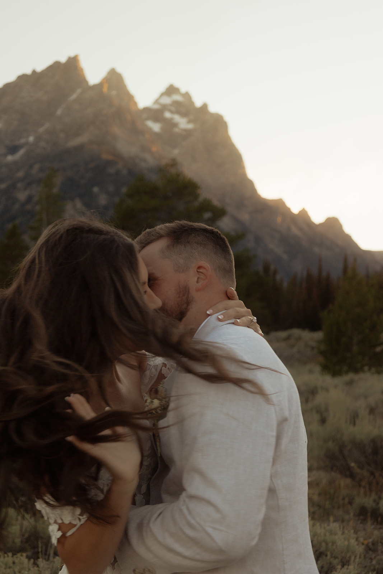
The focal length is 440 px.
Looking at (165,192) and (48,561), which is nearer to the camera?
(48,561)

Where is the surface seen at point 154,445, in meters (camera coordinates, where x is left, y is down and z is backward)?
(0.16, 0.69, -1.92)

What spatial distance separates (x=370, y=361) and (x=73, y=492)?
1607 centimetres

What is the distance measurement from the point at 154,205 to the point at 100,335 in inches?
639

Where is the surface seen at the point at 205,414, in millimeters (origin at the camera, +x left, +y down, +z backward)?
(-46, 411, -1413)

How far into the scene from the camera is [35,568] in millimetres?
3432

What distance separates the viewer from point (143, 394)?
2105 mm

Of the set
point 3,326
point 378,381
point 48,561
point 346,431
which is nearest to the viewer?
point 3,326

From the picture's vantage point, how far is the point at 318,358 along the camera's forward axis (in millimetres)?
20953

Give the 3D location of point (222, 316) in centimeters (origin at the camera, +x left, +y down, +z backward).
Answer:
(-14, 13, -193)

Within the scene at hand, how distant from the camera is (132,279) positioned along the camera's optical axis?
1.68m

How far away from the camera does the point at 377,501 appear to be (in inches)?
192

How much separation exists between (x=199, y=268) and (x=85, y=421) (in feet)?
3.73

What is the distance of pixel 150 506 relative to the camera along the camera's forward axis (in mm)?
1597

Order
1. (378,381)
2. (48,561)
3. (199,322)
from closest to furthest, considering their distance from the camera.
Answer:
(199,322), (48,561), (378,381)

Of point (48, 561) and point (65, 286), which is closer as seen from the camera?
point (65, 286)

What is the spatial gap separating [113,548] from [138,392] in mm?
733

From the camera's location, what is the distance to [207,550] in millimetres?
1330

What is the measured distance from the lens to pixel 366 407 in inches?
326

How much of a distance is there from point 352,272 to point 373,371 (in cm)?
516

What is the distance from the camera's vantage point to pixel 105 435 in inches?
55.4

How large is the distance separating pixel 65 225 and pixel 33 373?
643 mm

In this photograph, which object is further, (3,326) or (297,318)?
(297,318)
